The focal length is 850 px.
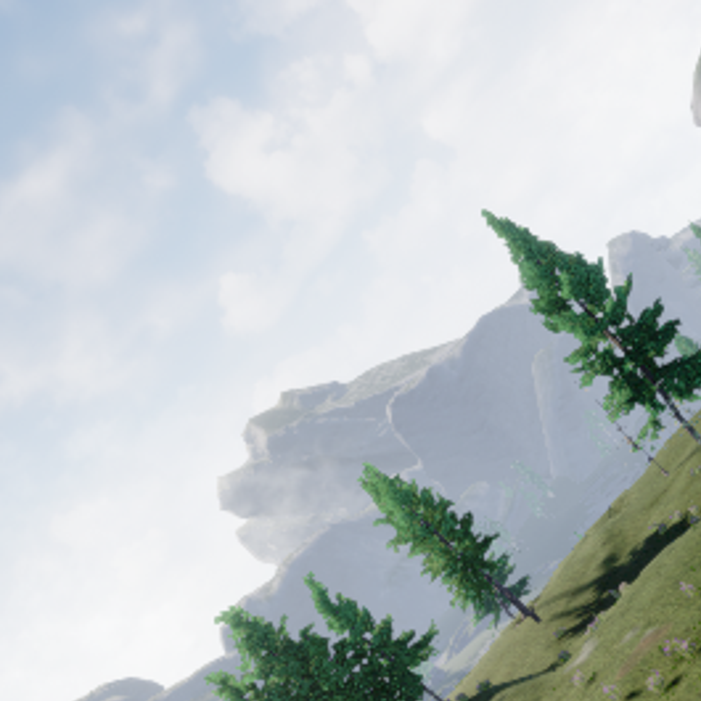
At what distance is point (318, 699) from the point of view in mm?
47795

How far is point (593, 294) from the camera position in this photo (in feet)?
110

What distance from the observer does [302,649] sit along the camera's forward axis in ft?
150

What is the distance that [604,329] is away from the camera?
111ft

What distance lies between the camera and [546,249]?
34522 mm

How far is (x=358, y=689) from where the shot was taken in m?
41.9

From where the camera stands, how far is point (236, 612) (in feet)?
155

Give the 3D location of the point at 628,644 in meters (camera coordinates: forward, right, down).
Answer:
(27.79, 9.91, 10.44)

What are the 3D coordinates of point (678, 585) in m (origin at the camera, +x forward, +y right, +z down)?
(28.69, 11.98, 8.57)

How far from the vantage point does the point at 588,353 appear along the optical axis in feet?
110

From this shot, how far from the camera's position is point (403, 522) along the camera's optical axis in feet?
152
